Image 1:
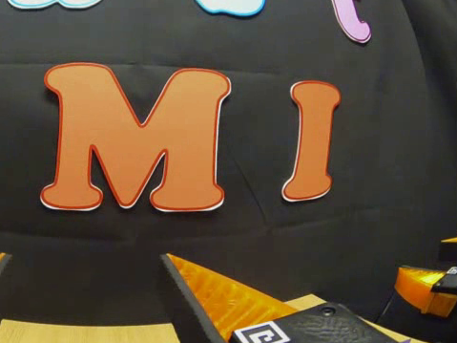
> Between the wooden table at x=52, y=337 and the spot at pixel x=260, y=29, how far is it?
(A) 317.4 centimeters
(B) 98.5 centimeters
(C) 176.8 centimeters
B
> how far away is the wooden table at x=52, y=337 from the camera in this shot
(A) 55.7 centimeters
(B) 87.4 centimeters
A
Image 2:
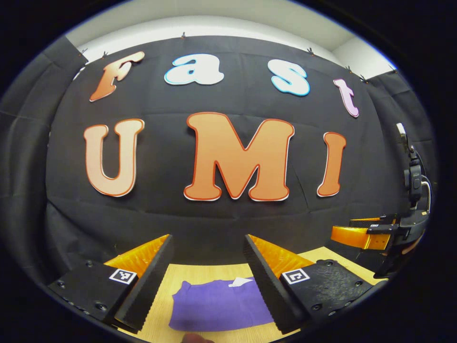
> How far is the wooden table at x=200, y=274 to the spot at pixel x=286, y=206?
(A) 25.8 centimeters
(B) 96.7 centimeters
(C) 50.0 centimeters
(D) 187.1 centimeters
C
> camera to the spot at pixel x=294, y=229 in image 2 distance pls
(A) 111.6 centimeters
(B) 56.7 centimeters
B
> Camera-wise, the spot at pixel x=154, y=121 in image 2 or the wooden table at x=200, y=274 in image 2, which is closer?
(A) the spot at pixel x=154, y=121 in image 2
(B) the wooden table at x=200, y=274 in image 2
A
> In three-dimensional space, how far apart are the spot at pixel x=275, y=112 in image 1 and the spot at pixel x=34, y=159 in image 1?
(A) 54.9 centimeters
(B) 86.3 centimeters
A
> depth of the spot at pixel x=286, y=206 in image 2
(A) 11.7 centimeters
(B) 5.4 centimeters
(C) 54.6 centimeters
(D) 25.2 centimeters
C
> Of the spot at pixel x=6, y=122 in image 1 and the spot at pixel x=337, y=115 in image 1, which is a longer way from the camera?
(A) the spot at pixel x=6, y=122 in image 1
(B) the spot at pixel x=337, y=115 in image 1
B
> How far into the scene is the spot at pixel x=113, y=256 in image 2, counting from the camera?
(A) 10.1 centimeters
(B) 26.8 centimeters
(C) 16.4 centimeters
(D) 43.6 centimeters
D
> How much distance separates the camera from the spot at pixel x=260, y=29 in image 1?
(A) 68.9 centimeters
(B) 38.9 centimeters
A
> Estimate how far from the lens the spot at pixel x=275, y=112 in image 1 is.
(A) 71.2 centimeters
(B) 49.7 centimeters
A
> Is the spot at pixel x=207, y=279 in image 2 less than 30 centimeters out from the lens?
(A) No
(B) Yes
A
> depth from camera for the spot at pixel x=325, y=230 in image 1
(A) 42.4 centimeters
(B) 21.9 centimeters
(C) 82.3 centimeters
C
